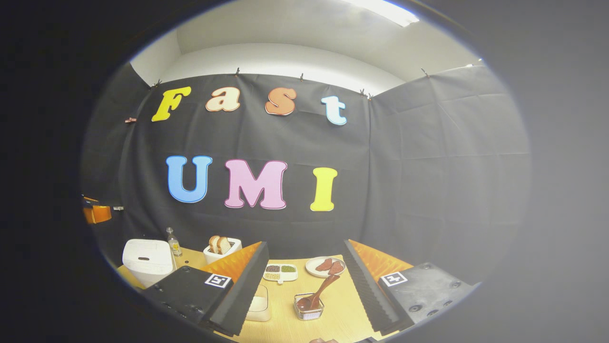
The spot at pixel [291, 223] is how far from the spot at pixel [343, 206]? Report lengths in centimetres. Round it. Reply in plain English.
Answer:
The distance separating the spot at pixel [343, 206] and the spot at pixel [291, 223] is roughly 37 cm.
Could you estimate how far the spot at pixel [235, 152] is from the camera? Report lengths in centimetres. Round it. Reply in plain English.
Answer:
The distance between the lens and the spot at pixel [235, 152] is 81 cm.
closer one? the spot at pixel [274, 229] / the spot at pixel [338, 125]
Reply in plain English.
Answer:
Measured from the camera, the closer of the spot at pixel [274, 229] and the spot at pixel [338, 125] is the spot at pixel [274, 229].
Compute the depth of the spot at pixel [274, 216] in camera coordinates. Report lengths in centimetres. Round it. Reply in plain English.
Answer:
The depth of the spot at pixel [274, 216] is 85 cm.
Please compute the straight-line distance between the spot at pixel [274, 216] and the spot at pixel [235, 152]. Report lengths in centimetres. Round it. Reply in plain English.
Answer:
The distance from the spot at pixel [274, 216] to the spot at pixel [235, 152] is 48 cm.
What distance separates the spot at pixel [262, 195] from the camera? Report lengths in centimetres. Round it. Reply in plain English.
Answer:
The distance between the lens and the spot at pixel [262, 195] is 84 cm.
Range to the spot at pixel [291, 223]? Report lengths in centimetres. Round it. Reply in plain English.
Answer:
The scene depth at the spot at pixel [291, 223] is 87 cm.
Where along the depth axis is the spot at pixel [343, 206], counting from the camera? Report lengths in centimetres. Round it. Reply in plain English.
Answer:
From the viewpoint of this photo, the spot at pixel [343, 206] is 99 cm away.
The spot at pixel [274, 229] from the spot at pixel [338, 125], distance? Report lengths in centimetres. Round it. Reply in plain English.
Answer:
In the real scene, the spot at pixel [274, 229] and the spot at pixel [338, 125] are separated by 92 cm, point to point.
